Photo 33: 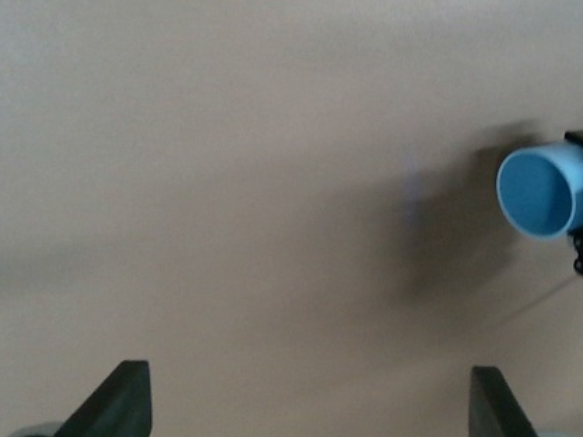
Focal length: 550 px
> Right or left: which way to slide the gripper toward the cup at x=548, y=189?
right
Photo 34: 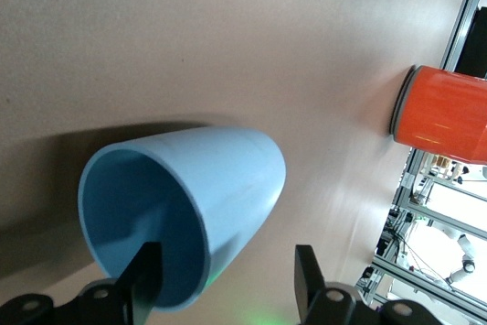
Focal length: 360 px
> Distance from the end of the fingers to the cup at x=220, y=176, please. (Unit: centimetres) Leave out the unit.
4.7
